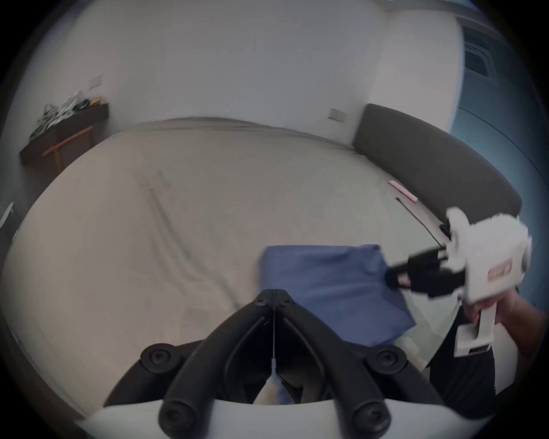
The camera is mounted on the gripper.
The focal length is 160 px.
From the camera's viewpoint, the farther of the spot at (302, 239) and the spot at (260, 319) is the spot at (302, 239).
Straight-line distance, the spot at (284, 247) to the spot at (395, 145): 128.6 cm.
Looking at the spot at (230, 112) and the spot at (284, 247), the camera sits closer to the spot at (284, 247).
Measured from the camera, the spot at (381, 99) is 97.5 cm away.
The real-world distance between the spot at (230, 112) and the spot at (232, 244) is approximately 118.6 cm.
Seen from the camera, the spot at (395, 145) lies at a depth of 92.2 cm.
